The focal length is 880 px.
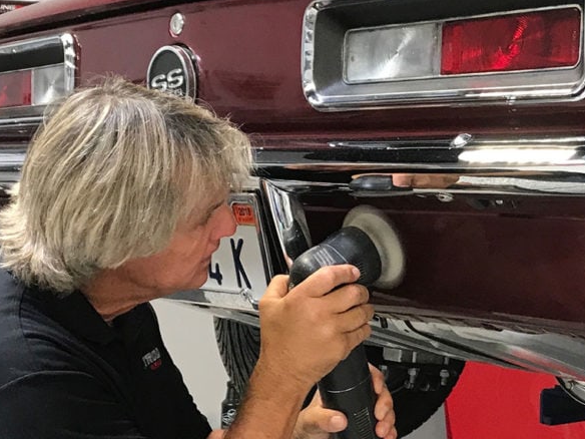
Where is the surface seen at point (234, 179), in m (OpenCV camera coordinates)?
(-0.08, -0.06, 1.25)

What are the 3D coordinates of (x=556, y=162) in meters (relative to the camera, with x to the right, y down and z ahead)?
(0.27, -0.06, 0.91)

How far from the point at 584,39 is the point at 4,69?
4.05ft

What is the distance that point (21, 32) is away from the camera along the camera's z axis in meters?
1.69

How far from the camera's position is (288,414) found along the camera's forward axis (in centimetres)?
121

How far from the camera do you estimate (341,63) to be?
1163 millimetres

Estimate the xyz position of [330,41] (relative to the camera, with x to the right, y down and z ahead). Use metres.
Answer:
(0.05, -0.24, 1.17)

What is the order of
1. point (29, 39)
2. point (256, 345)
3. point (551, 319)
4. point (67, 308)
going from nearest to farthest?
point (551, 319), point (67, 308), point (29, 39), point (256, 345)

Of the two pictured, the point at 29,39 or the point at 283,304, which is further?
the point at 29,39

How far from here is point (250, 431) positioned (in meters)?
1.20

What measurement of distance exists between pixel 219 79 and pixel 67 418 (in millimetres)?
540

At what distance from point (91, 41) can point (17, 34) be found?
0.24 m

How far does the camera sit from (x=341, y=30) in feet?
3.83

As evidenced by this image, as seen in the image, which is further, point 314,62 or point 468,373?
point 468,373

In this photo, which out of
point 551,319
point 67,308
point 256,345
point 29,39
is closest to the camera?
point 551,319

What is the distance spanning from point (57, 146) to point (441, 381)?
1.24 meters

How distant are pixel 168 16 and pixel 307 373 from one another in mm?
621

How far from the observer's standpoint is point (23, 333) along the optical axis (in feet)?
3.90

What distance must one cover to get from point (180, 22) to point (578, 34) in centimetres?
66

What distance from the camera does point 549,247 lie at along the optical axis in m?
0.98

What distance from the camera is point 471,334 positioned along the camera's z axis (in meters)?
1.16

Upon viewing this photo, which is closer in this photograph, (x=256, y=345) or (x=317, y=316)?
(x=317, y=316)

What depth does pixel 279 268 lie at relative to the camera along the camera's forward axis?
4.35ft
